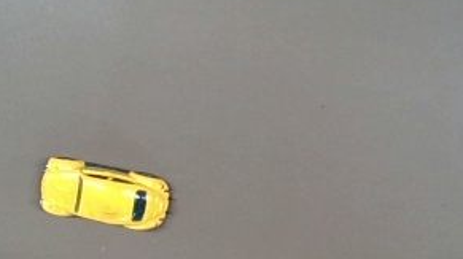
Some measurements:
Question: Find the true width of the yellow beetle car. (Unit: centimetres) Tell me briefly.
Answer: Close to 4.5 cm.

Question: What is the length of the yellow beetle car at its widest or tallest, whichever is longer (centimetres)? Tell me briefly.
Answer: Around 10.6 cm long.

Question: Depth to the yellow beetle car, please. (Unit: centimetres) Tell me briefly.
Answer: About 49.4 cm from the camera.

